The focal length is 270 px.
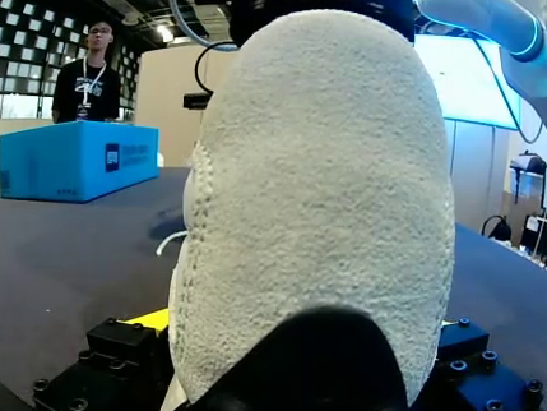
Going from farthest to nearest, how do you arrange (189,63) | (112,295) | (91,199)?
(189,63) → (91,199) → (112,295)

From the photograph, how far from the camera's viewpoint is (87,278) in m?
0.165

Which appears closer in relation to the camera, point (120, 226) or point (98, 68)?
point (120, 226)

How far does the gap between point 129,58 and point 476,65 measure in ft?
20.918

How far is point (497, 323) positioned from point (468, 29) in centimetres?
51.3

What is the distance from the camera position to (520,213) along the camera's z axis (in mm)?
1907

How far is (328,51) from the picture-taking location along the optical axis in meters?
0.050

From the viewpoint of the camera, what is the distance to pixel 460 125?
1947mm

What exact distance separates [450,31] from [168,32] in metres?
5.665

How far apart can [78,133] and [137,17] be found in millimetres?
6384

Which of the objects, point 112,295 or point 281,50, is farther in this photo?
point 112,295

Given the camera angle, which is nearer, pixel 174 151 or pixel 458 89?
pixel 458 89

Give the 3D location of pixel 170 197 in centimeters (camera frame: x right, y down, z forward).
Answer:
(-18.8, -1.5, 46.7)

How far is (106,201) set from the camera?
0.403 m

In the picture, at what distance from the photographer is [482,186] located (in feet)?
6.684

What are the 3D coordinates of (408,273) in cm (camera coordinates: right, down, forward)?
(2.5, 1.3, 4.5)

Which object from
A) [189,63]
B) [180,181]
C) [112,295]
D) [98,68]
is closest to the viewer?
[112,295]

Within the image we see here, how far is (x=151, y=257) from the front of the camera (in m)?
0.219

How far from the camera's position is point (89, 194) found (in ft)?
1.305

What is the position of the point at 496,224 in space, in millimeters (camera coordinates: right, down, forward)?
(2219, 185, 2010)

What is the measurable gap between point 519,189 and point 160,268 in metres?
3.152

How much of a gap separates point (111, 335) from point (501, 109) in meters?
2.055

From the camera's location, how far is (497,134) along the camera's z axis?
1.954m
